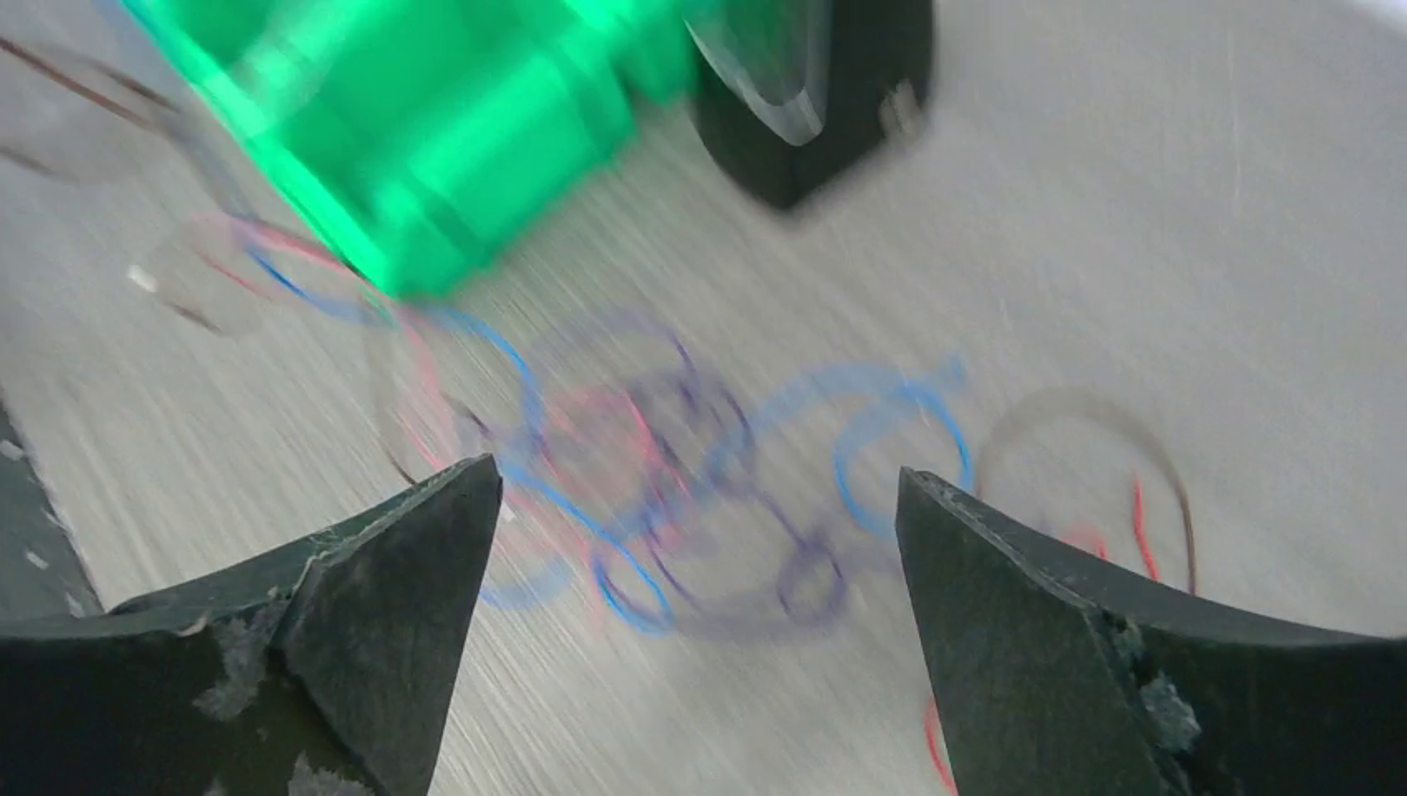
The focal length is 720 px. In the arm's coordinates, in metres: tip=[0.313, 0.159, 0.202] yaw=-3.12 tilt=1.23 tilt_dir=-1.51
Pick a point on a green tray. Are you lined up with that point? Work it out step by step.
Green tray: at (422, 115)
Spot straight below the gripper: (750, 579)
Gap right in the picture ≈ -0.187 m
Gap up in the picture ≈ 0.266 m
Picture right, in the arm's axes = (cos(yaw), sin(yaw)) = (cos(-3.12), sin(-3.12)) = (-1.000, -0.022)
Picture up, in the arm's axes = (-sin(yaw), cos(yaw)) = (0.022, -1.000)
Move = gap right × picture right + gap up × picture up = -0.187 × (-1.000, -0.022) + 0.266 × (0.022, -1.000) = (0.193, -0.262) m
Target = tip + move = (0.313, 0.159) + (0.193, -0.262) = (0.506, -0.103) m
Length of the move = √(0.193² + (-0.262)²) = 0.325 m
Lined up (within 0.02 m)? 0.325 ≥ 0.02, so no
